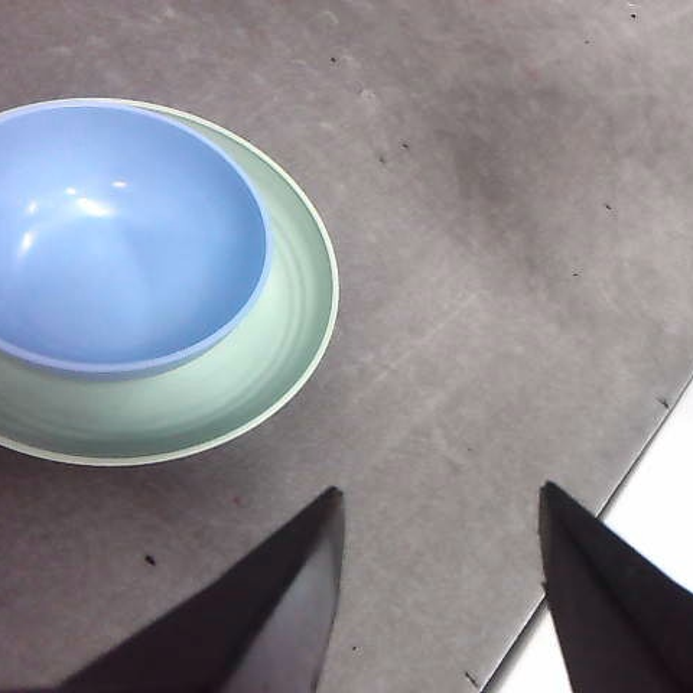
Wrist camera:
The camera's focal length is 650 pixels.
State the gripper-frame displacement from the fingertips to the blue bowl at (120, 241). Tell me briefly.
About 15.4 cm left, 0.9 cm up and 20.4 cm forward.

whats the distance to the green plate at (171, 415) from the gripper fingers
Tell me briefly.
About 20.2 cm.

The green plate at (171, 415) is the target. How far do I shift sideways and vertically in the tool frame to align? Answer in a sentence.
The in-plane displacement from the gripper axis to the green plate at (171, 415) amounts to 12.0 cm left and 5.7 cm down.

